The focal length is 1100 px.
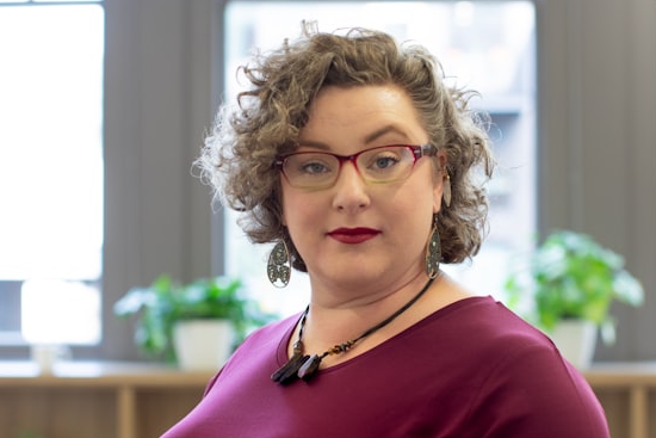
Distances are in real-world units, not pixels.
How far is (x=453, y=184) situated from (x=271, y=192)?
0.23 metres

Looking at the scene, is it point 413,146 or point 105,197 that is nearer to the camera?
point 413,146

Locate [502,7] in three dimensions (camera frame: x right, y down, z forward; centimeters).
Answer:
(63, -76, 398)

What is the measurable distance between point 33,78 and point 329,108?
2978 mm

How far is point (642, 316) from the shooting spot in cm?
374

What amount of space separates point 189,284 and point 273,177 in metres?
2.52

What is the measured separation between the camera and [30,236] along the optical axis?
4.03 metres

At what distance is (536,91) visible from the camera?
3.89m

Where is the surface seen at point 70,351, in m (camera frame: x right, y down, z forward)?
(-0.92, 0.47, 3.95)

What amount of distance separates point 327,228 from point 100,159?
111 inches

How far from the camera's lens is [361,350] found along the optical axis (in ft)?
4.28

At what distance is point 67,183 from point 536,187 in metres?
1.68

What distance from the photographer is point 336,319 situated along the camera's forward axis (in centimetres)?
138

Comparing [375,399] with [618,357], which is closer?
[375,399]

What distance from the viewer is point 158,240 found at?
3.85m

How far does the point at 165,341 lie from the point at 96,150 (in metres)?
0.89

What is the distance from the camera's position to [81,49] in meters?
4.03

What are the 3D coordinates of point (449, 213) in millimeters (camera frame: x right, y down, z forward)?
(155, -7, 1410)

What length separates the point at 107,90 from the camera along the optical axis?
3.92 m

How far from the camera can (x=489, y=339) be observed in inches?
46.3

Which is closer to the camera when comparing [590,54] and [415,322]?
[415,322]
